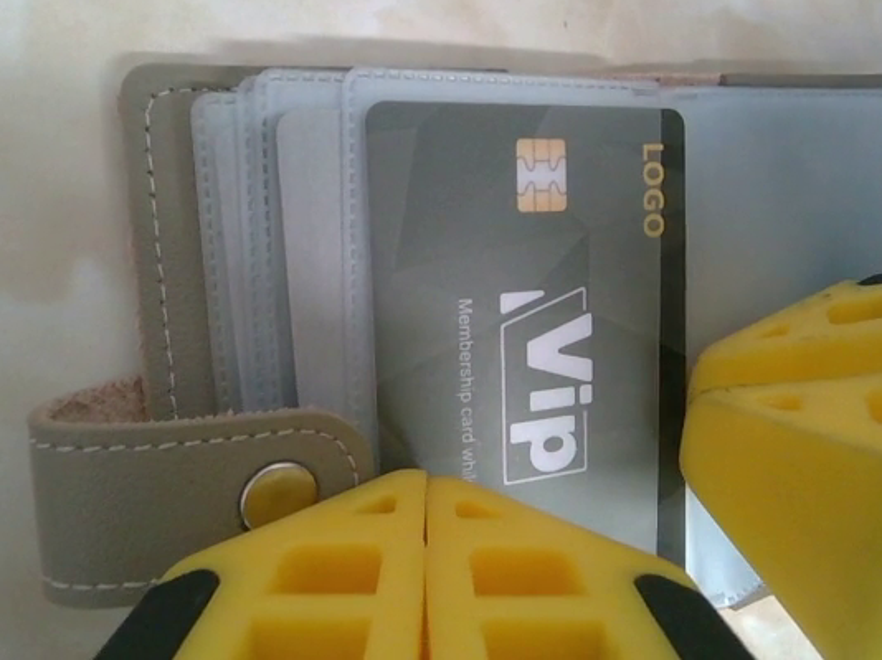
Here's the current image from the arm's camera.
(1) Test item: indicate whether the open grey card holder near [161, 248] is located left or right of the gripper.
1: right
2: left
Solution: 2
(2) Give the depth of the open grey card holder near [161, 248] relative to the camera.
1: 2.3 centimeters
2: 4.5 centimeters
3: 1.1 centimeters
4: 9.1 centimeters
Solution: 4
(3) What would it take, sideways and vertically, for the arm to point at the dark credit card near [524, 297]?
1: 1.4 centimeters right, 2.6 centimeters up
2: 1.4 centimeters right, 2.6 centimeters down
Solution: 1
(4) By how much should the gripper move forward to bring its tips level with the dark credit card near [524, 297]?
1: 3.4 centimeters
2: 7.0 centimeters
3: 1.6 centimeters
Solution: 3
